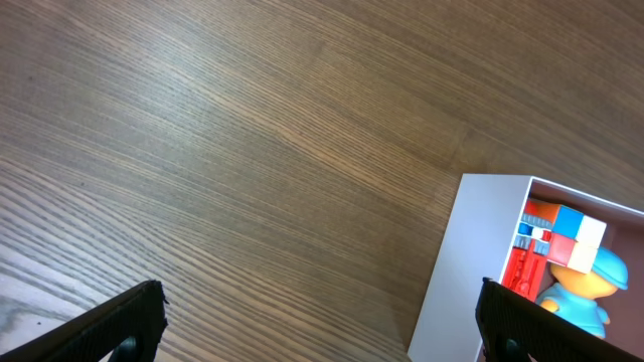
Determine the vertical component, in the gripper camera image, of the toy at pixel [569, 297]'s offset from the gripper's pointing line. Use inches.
down 6.5 inches

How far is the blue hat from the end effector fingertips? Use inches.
13.1 inches

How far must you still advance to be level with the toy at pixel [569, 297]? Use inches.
6.3 inches

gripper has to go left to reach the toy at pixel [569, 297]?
no

